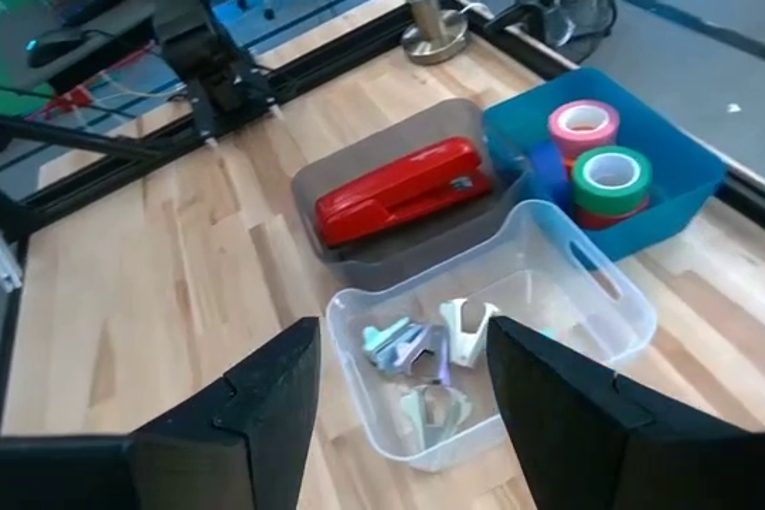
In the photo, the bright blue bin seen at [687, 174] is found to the right of the gripper.
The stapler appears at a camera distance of forty-four centimetres.
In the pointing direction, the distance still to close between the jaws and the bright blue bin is twenty-eight centimetres.
